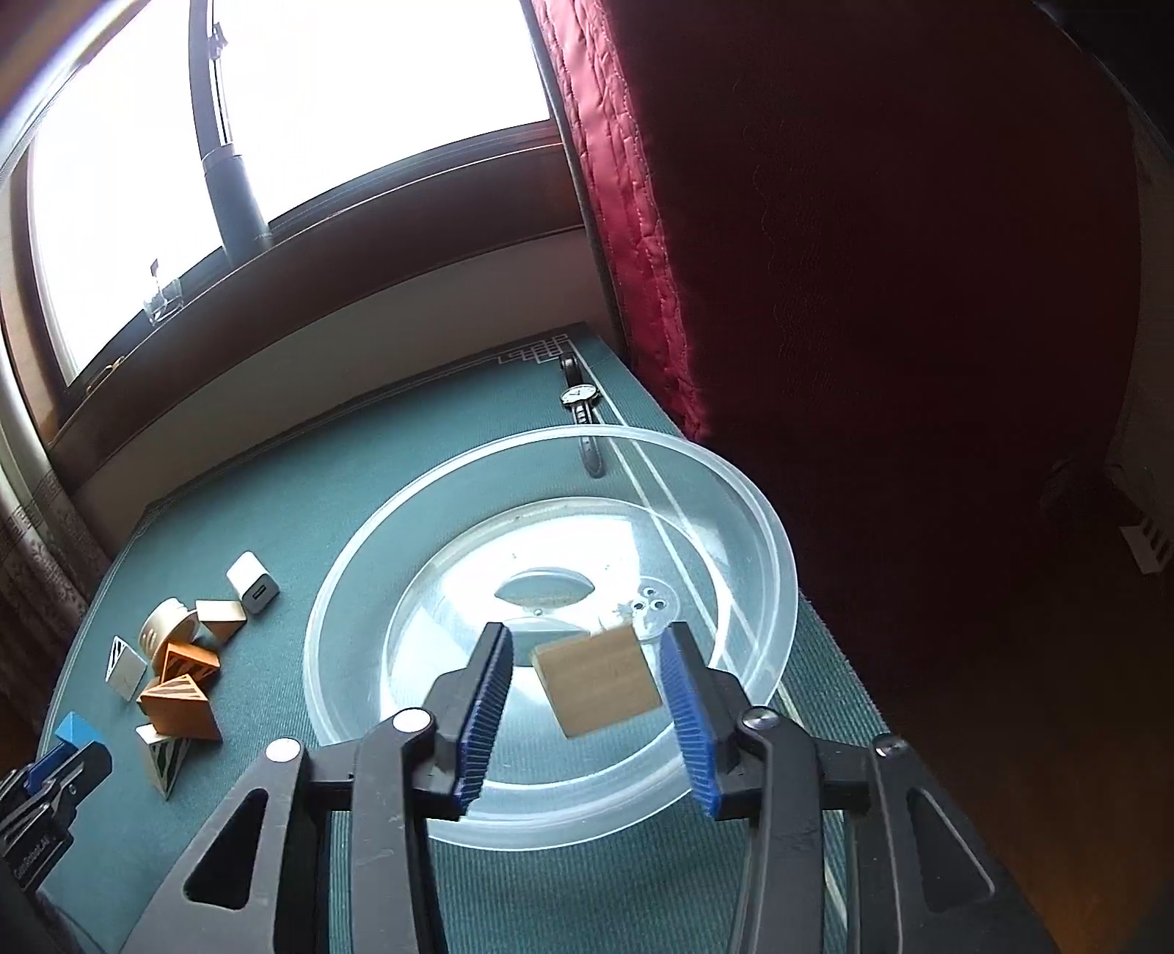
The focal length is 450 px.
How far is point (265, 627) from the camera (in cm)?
24.2
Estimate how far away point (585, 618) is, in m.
0.20
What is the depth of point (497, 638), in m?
0.11
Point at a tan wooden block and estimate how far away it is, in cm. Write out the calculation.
Location: (596, 680)
Edges: (547, 696), (644, 659)
Apparent size = √((644 − 547)² + (696 − 659)²) = 104 px
Physical size ≈ 2.8 cm
Depth = focal length × physical size / apparent size = 450 × 2.8 / 104 = 12.1 cm
